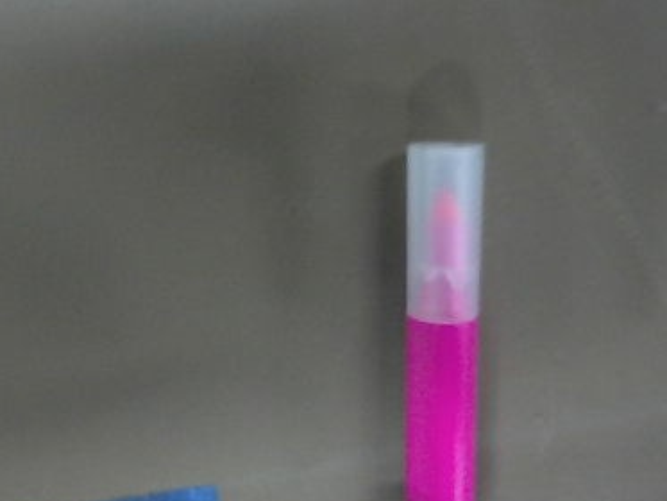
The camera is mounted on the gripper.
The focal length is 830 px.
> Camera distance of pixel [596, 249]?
184 mm
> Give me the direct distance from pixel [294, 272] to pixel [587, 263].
68 mm
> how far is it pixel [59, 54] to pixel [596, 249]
129 mm
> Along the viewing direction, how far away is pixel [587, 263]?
185 mm
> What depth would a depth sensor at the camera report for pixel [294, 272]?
196 mm
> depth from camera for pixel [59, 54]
194 mm
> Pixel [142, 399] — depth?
209 mm
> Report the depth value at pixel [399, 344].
196 mm
